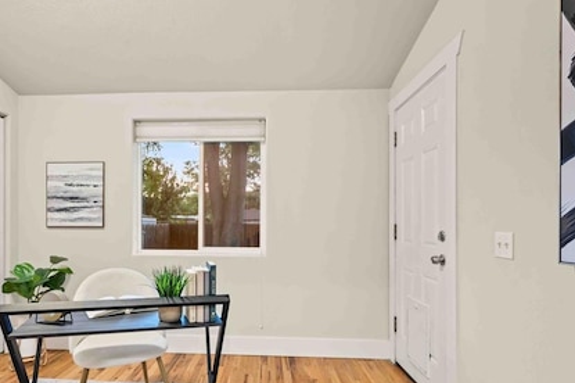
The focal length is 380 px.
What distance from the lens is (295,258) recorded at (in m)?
3.32

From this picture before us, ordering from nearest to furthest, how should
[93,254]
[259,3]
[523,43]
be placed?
[523,43]
[259,3]
[93,254]

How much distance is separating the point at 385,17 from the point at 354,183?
128cm

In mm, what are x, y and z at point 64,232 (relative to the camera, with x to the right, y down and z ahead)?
(-2038, 371, 3231)

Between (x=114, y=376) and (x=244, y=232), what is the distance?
1576 mm

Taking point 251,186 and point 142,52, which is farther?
point 251,186

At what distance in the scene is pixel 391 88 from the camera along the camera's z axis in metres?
3.39

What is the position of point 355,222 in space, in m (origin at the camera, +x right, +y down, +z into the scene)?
(0.56, 0.28, 3.35)

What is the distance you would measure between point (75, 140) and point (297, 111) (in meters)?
2.02

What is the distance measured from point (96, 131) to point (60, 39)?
0.84 meters

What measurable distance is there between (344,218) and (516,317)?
1701 mm

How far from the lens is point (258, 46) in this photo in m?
2.90

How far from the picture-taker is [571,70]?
4.94 feet

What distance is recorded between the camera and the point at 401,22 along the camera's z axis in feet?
9.00

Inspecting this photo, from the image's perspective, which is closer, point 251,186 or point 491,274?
point 491,274

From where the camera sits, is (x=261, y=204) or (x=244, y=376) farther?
(x=261, y=204)

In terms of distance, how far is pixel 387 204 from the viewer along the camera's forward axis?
3.36 metres

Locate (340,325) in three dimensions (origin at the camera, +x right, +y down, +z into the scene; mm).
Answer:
(436, 1156, 3279)

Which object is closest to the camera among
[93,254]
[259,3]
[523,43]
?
[523,43]

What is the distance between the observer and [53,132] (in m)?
3.29

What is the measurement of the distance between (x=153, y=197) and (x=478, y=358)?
2.79 m

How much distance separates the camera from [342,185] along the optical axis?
3372mm

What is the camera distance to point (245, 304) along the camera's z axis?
3272 millimetres
